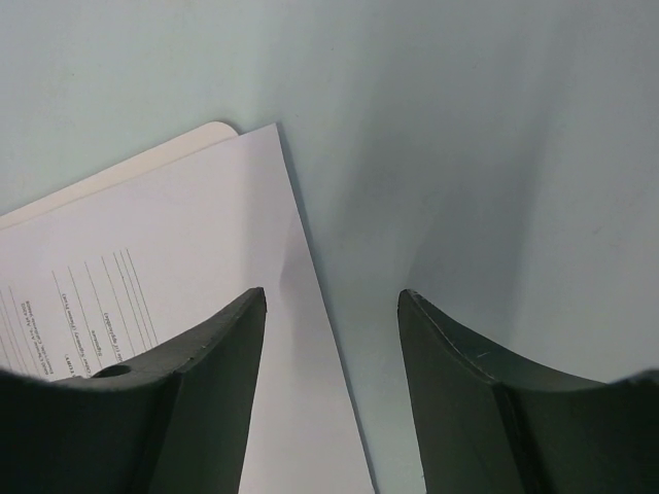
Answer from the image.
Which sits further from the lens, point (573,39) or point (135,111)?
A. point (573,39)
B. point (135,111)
B.

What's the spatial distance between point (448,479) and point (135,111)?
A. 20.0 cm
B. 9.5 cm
A.

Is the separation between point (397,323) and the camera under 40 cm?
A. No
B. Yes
B.

